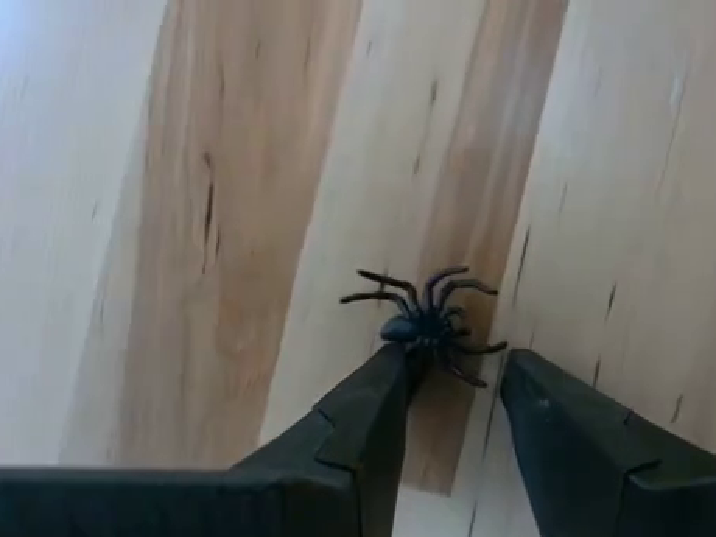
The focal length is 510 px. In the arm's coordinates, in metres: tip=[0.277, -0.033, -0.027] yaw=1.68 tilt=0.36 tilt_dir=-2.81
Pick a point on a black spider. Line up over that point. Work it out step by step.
Black spider: at (424, 324)
Where the gripper would land: (466, 372)
Error right in the image ≈ -0.008 m
Error up in the image ≈ 0.012 m
Image right, in the arm's axes = (cos(yaw), sin(yaw)) = (cos(1.68), sin(1.68)) = (-0.109, 0.994)
Image up, in the arm's axes = (-sin(yaw), cos(yaw)) = (-0.994, -0.109)
Move = error right × image right + error up × image up = -0.008 × (-0.109, 0.994) + 0.012 × (-0.994, -0.109) = (-0.011, -0.009) m
Goal = tip + move = (0.277, -0.033) + (-0.011, -0.009) = (0.266, -0.042) m
Length of the move = √((-0.011)² + (-0.009)²) = 0.014 m
Already lined up (within 0.02 m)? 0.014 < 0.02, so yes
